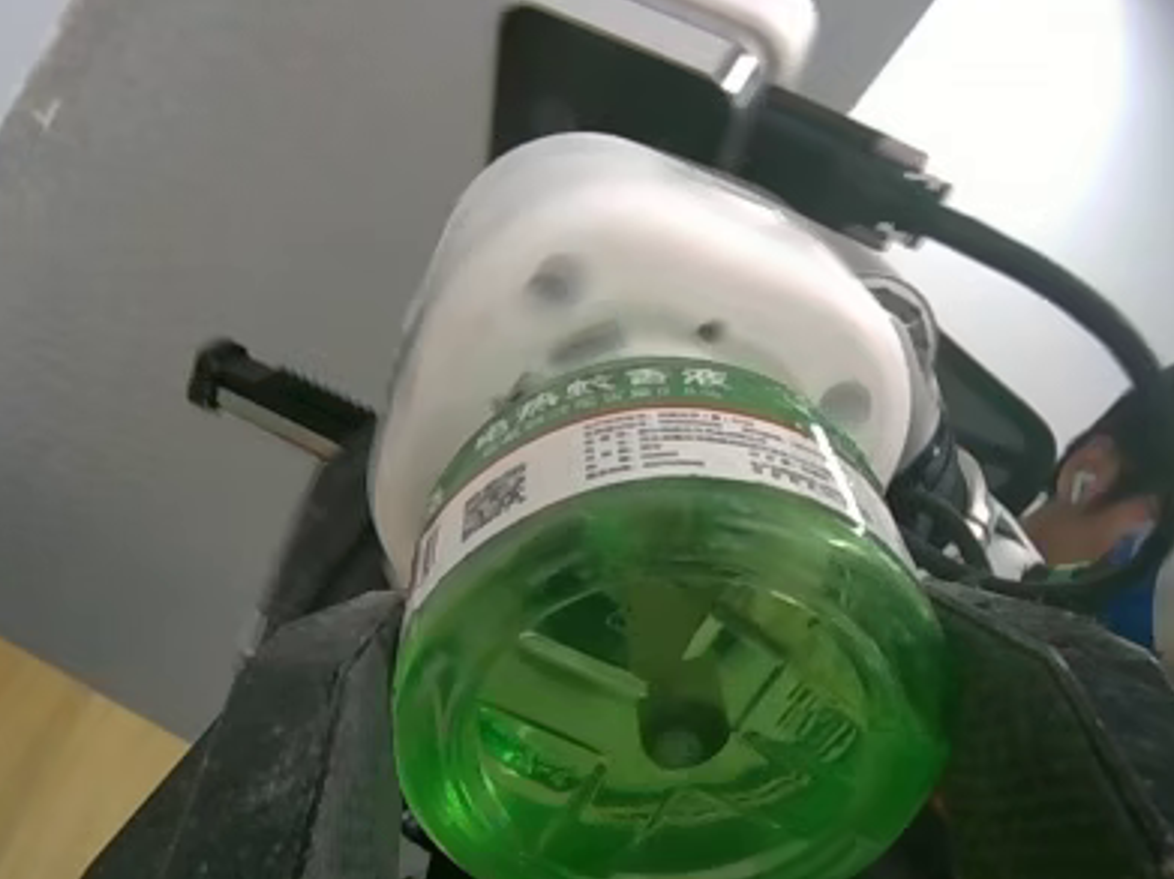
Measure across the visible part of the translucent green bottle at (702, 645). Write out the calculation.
Physical span ≈ 4.1 cm
Opposite edges: (403, 645), (941, 645)
Apparent span = 941 − 403 = 538 px
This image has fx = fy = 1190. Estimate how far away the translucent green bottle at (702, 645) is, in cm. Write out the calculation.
Distance = focal length × physical span ÷ apparent span = 1190 × 4.1 ÷ 538 = 9.1 cm
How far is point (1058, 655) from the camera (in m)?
0.08
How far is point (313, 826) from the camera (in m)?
0.07
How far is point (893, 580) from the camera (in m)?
0.09
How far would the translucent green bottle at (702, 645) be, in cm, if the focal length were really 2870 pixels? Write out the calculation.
Distance = focal length × physical span ÷ apparent span = 2870 × 4.1 ÷ 538 = 21.9 cm
